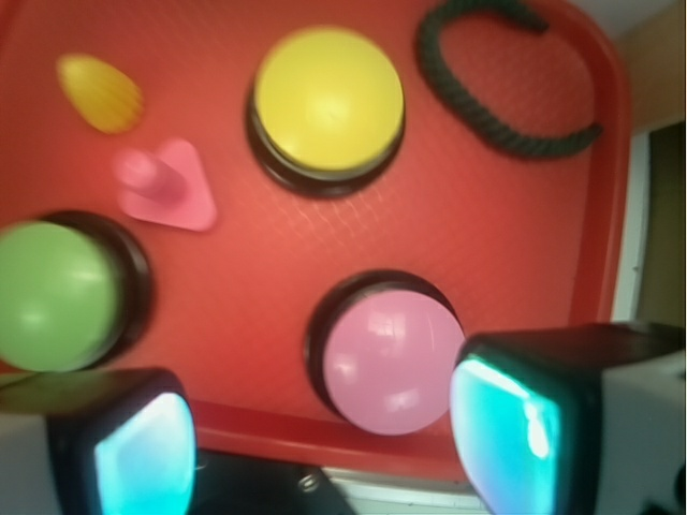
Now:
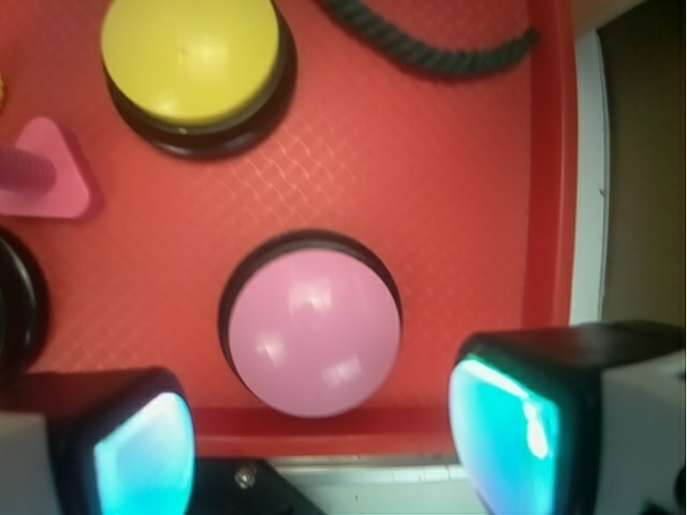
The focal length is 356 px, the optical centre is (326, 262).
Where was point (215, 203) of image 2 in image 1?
[316, 235]
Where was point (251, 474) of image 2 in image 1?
[315, 480]
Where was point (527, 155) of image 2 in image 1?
[580, 230]
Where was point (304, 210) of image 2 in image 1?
[390, 252]
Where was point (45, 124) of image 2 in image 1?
[184, 145]
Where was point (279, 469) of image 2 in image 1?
[335, 478]
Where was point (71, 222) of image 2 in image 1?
[187, 233]
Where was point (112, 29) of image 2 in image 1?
[267, 80]
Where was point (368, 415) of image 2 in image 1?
[419, 440]
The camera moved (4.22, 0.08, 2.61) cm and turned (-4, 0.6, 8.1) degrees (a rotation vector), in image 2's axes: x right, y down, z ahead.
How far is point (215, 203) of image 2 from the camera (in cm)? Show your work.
Same point in image 1: (316, 235)
Lens distortion: small
Without the rotation = (316, 235) rotated by (4, -0.6, -8.1) degrees = (307, 212)
Parallax in x = 307 − 215 = 92 px
Pixels from centre = 307 − 326 = -19 px
Depth = (focal length × move right − pixels from centre × move ahead) ÷ parallax = (356 × 4.22 − (-19) × 2.61) ÷ 92 = (1502.32 − (-49.59)) ÷ 92 = 1551.91 ÷ 92 = 16.9 cm
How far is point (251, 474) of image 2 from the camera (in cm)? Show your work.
Same point in image 1: (315, 480)
Lens distortion: too large to triangulate
Depth ≈ 16.2 cm
